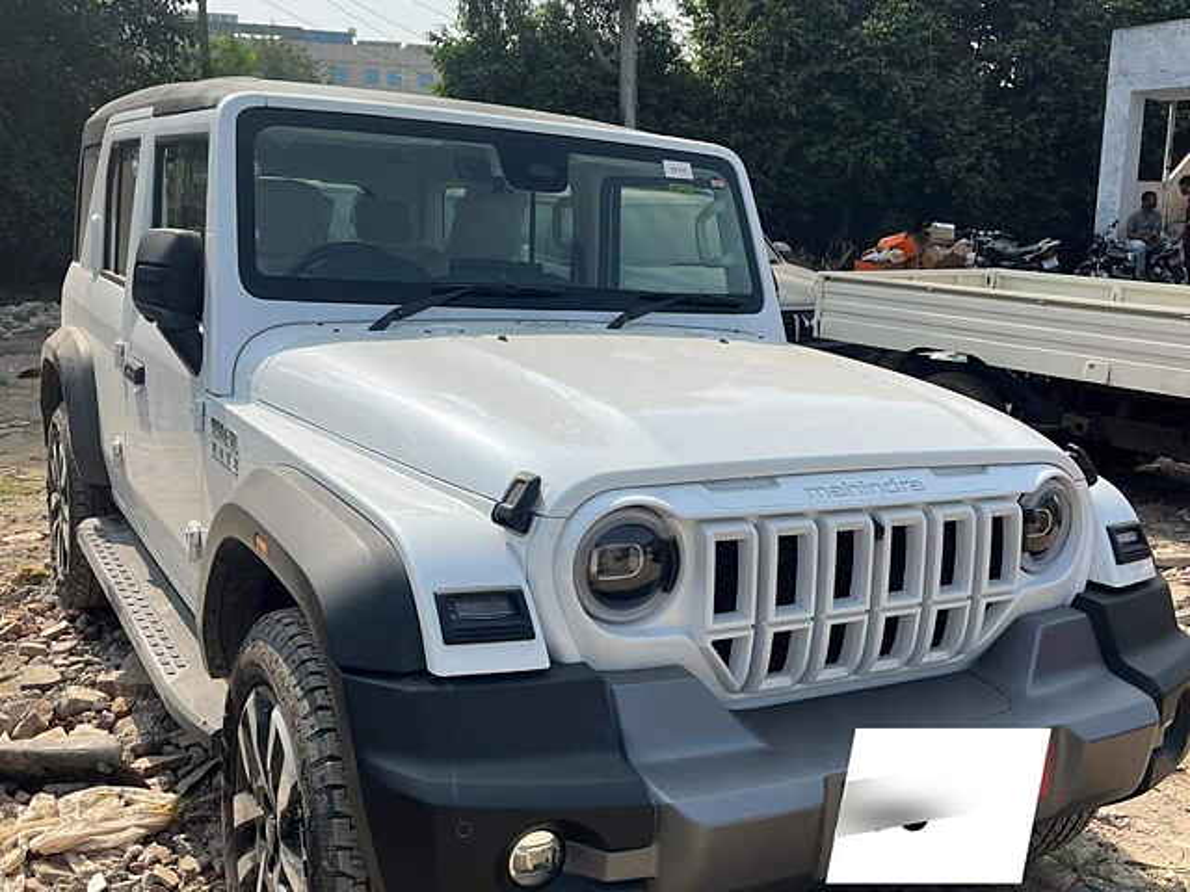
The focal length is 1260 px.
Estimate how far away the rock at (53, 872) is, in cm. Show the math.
Opposite edges: (28, 879), (79, 879)
Physical size ≈ 12.2 cm
Size in pixels = 79 − 28 = 51 px
Depth = focal length × physical size ÷ size in pixels = 1260 × 12.2 ÷ 51 = 301.4 cm
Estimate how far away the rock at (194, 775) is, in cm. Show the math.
Opposite edges: (175, 793), (216, 759)
Physical size ≈ 14.7 cm
Size in pixels = √((216 − 175)² + (793 − 759)²) = 53 px
Depth = focal length × physical size ÷ size in pixels = 1260 × 14.7 ÷ 53 = 349.5 cm
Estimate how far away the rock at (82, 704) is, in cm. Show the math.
Opposite edges: (54, 709), (109, 697)
Physical size ≈ 17.3 cm
Size in pixels = √((109 − 54)² + (709 − 697)²) = 56 px
Depth = focal length × physical size ÷ size in pixels = 1260 × 17.3 ÷ 56 = 389.2 cm
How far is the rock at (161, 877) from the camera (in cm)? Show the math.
Opposite edges: (145, 872), (181, 884)
Physical size ≈ 8.9 cm
Size in pixels = √((181 − 145)² + (884 − 872)²) = 38 px
Depth = focal length × physical size ÷ size in pixels = 1260 × 8.9 ÷ 38 = 295.1 cm
